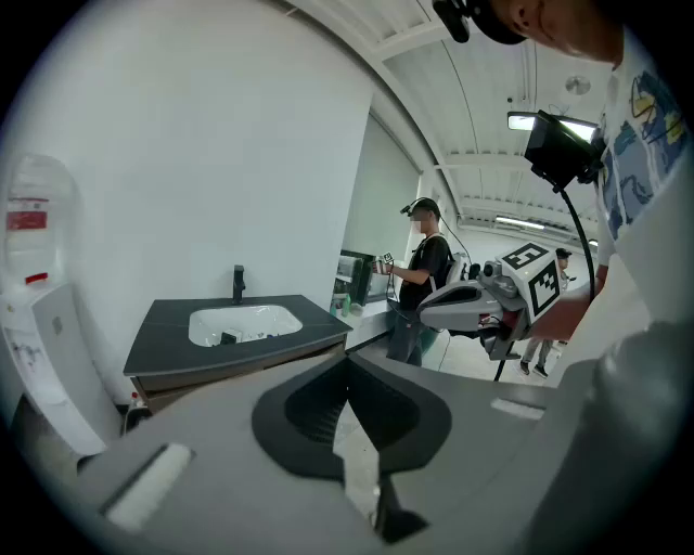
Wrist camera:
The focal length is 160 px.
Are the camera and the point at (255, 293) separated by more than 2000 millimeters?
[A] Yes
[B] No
B
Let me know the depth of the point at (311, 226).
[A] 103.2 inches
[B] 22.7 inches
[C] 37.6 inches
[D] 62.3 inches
C
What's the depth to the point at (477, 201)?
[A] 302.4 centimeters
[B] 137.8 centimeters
A
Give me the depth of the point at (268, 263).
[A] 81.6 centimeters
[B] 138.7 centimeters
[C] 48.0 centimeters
A
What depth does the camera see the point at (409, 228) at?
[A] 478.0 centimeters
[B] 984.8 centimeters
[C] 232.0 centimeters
C
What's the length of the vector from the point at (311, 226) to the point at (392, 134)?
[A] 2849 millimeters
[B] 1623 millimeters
B
